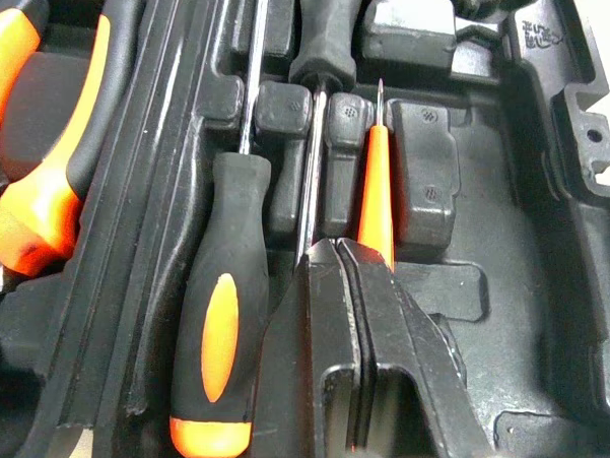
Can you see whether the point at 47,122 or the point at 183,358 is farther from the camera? point at 47,122
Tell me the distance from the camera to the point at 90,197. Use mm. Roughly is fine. 102
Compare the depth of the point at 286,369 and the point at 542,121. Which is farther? point at 542,121
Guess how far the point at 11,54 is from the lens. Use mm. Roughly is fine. 125
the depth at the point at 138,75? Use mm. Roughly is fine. 119
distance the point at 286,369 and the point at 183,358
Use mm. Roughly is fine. 46
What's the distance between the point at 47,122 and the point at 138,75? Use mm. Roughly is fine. 30
